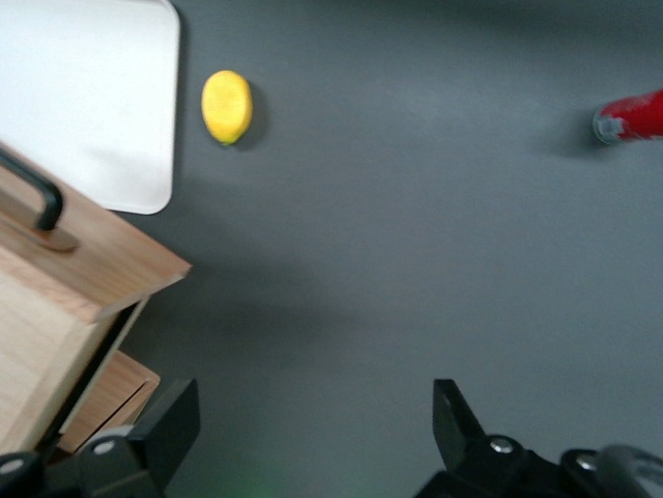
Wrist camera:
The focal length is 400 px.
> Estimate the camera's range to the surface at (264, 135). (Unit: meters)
0.520 meters.
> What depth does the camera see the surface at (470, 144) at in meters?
0.515 meters.
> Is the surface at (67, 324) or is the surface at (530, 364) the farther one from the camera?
The surface at (530, 364).
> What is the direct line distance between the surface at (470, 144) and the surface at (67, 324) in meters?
0.471 meters.
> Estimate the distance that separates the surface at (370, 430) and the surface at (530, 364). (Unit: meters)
0.253 meters.
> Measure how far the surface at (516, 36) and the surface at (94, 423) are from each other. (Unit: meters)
0.687 meters.
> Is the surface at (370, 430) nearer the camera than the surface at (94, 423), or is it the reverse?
The surface at (94, 423).
